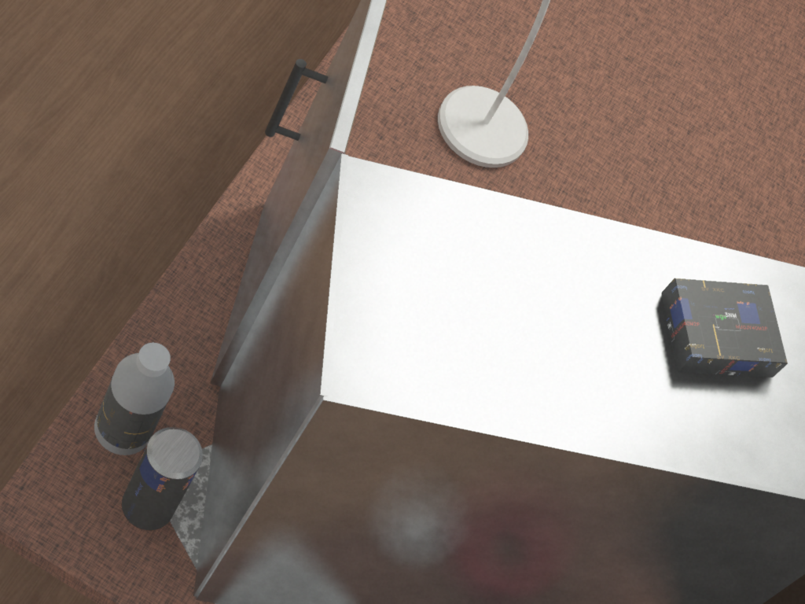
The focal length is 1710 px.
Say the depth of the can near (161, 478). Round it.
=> 1.6 m.
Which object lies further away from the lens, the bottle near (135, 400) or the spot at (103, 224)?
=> The spot at (103, 224).
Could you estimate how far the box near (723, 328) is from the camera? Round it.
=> 1.4 m.
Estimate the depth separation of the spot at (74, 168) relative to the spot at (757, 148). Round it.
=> 0.6 m.
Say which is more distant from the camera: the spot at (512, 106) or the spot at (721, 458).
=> The spot at (512, 106).
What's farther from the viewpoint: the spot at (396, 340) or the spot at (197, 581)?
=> The spot at (197, 581).
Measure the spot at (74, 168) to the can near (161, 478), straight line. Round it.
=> 1.3 m.
